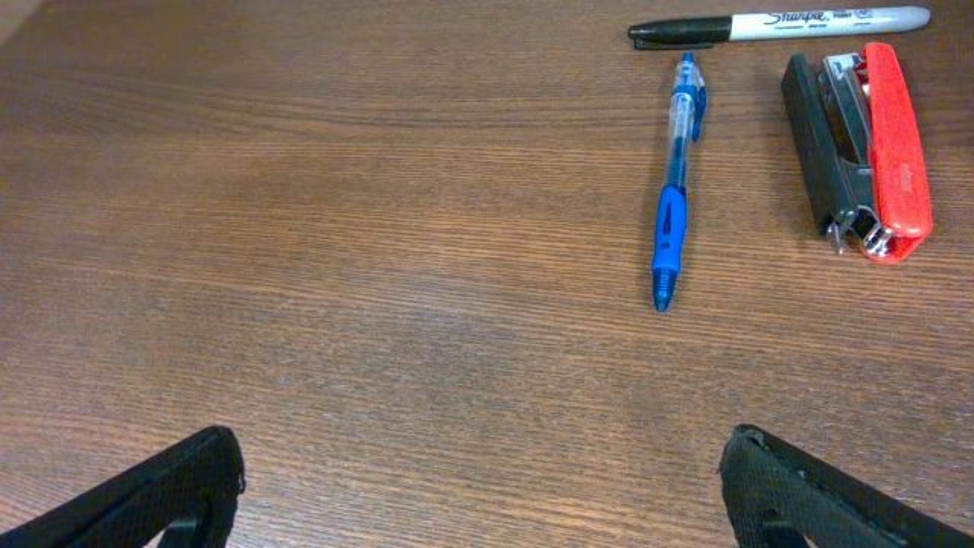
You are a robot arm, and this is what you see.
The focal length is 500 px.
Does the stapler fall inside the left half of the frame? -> no
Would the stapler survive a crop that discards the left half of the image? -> yes
